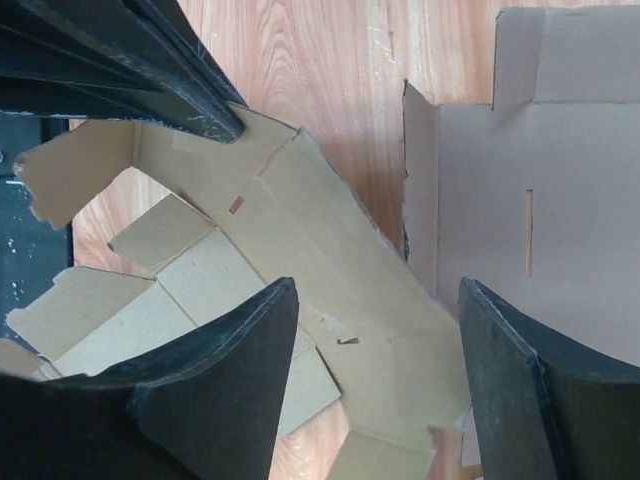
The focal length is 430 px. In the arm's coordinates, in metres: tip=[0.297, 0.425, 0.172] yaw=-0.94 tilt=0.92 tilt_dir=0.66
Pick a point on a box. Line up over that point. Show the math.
Box: at (383, 327)
Spot straight below the gripper: (369, 281)
Gap right in the image ≈ 0.005 m
Gap up in the image ≈ -0.024 m
Image right, in the arm's axes = (cos(yaw), sin(yaw)) = (cos(-0.94), sin(-0.94)) = (0.590, -0.808)
Image up, in the arm's axes = (-sin(yaw), cos(yaw)) = (0.808, 0.590)
Move = gap right × image right + gap up × image up = 0.005 × (0.590, -0.808) + (-0.024) × (0.808, 0.590) = (-0.016, -0.018) m
Target = tip + move = (0.297, 0.425) + (-0.016, -0.018) = (0.281, 0.407) m
Length of the move = √((-0.016)² + (-0.018)²) = 0.024 m
Lined up before the move (within 0.02 m)? 0.024 ≥ 0.02, so no
